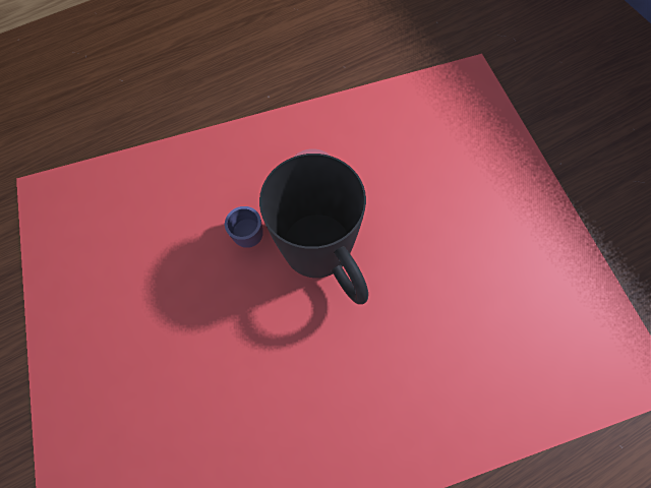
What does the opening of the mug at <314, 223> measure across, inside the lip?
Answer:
7.8 cm
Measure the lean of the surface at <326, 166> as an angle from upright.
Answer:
3 deg
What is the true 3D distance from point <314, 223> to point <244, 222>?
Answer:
6.9 cm
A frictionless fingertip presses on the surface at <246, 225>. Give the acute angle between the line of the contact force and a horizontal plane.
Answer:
88 deg
